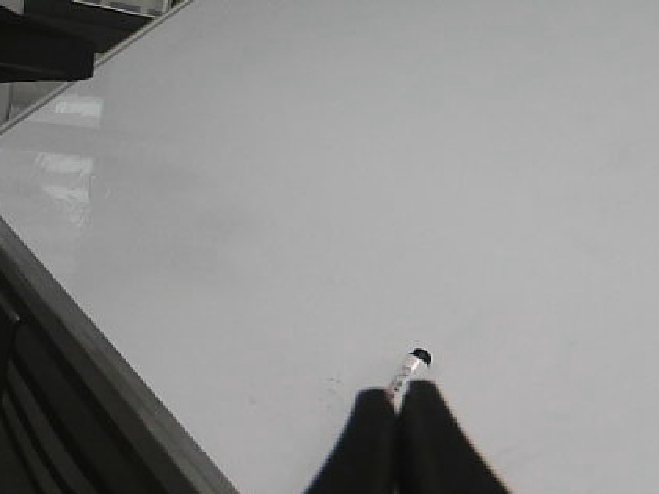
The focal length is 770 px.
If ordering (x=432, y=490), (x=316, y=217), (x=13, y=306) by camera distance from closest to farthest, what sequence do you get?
(x=432, y=490) < (x=316, y=217) < (x=13, y=306)

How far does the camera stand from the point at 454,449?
9.1 cm

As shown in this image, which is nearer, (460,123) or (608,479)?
(608,479)

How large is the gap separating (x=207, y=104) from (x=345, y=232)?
290 mm

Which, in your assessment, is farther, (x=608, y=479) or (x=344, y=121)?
(x=344, y=121)

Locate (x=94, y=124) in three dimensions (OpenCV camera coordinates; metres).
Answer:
(-0.258, -0.136, 0.882)

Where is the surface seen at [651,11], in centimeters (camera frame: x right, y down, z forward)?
(27.9, -20.4, 64.5)

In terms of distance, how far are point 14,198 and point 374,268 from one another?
449 millimetres

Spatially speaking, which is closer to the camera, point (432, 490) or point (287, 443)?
point (432, 490)

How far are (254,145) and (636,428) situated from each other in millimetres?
450

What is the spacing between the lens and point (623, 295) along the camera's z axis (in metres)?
0.47

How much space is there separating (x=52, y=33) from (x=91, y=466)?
1.426ft

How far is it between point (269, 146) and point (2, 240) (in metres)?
0.29

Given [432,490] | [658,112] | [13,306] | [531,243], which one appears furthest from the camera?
[13,306]

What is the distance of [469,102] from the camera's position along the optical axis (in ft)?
2.17

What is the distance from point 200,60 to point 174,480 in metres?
0.52

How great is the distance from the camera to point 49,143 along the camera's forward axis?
0.89 metres

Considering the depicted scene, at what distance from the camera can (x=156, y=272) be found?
2.189 ft

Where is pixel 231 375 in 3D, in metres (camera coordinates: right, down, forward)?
(-0.069, 0.091, 0.553)

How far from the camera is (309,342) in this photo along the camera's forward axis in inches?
21.51

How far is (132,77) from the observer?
0.93 m

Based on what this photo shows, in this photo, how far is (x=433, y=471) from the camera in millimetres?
86

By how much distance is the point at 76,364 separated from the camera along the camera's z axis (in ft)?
2.21
